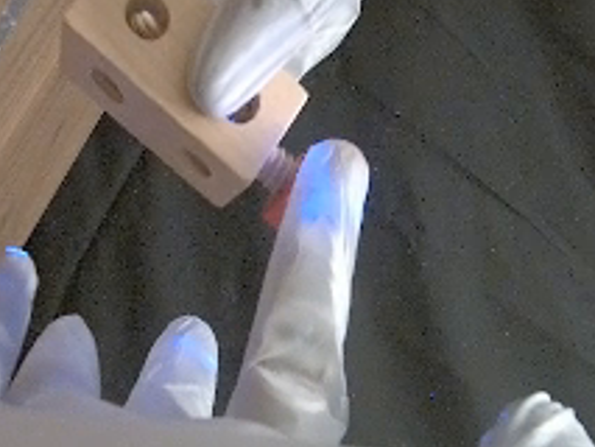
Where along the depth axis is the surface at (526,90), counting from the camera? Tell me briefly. 28.6 inches, roughly.
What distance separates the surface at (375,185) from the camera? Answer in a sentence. It's about 26.4 inches away.
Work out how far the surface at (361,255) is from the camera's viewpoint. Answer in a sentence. It's roughly 25.9 inches from the lens.
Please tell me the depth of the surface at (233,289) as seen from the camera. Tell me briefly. 24.4 inches from the camera.
